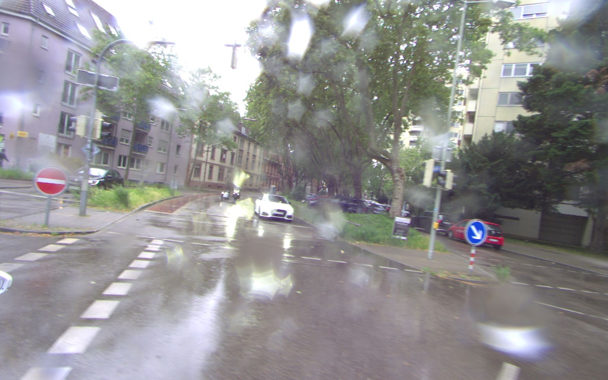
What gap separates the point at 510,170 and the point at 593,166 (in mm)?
6022

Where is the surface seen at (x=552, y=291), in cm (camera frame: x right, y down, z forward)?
(642, 232, 812)

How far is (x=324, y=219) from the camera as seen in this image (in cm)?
1610

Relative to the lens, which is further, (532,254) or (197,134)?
(197,134)

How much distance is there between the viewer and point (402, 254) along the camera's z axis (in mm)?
10848

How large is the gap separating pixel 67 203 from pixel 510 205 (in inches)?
1102

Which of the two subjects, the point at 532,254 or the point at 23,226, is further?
the point at 532,254

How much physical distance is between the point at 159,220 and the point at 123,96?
19.6 metres

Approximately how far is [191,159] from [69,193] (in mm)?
43742

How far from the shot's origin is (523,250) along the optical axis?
18.7 m

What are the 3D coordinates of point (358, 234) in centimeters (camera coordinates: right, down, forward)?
(214, 140, 1264)

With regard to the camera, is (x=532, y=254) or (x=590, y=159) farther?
(x=590, y=159)

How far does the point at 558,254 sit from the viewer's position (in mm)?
18680

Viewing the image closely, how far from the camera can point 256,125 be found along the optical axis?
148 feet

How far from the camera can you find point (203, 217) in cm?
1343

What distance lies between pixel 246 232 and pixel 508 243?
19.8 m

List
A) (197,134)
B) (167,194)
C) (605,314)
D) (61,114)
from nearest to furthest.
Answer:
(605,314) → (167,194) → (61,114) → (197,134)

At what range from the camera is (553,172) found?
74.7 feet

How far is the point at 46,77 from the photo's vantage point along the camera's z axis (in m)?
26.6

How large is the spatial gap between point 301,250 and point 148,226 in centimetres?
470

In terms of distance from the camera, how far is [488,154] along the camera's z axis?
27.0m

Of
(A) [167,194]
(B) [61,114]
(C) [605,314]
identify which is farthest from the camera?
(B) [61,114]

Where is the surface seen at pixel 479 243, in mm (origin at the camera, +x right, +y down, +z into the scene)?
(4551, 1130, 8173)
